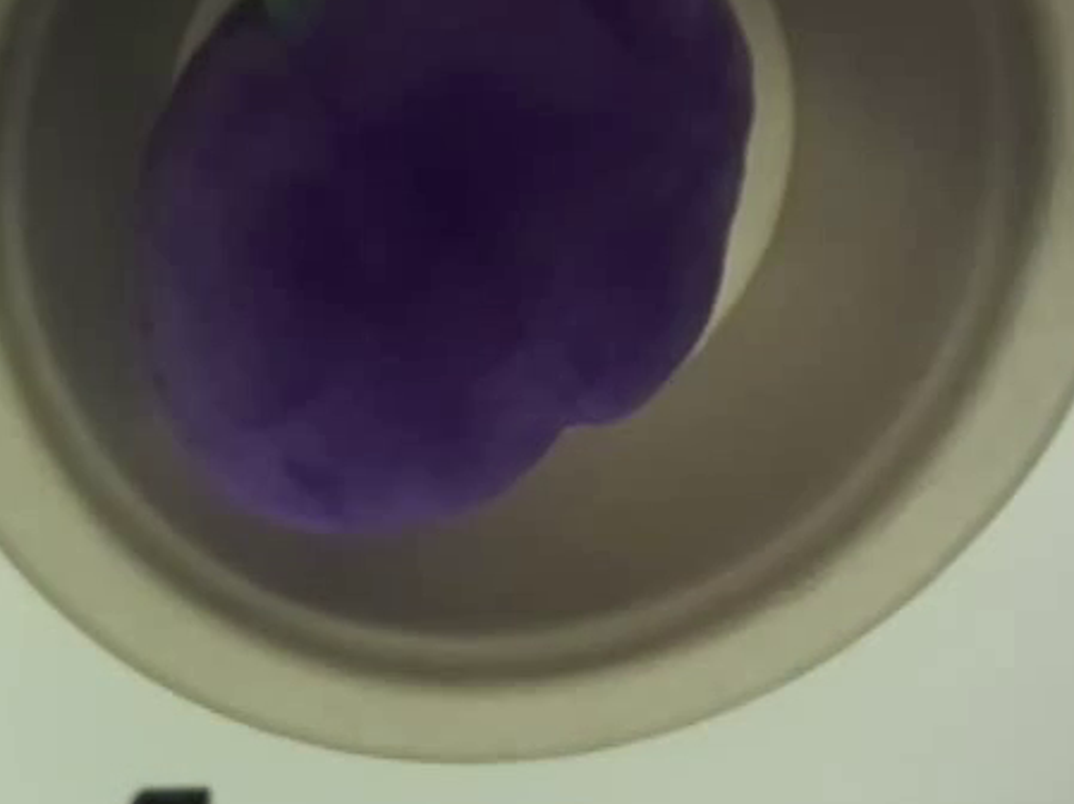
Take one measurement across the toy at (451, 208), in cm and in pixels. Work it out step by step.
Real span ≈ 7.1 cm
Edge pixels: (244, 1), (645, 402)
Apparent span = √((645 − 244)² + (402 − 1)²) = 567 px
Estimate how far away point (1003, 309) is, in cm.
22.6
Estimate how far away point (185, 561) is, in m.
0.24
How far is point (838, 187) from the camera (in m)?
0.24
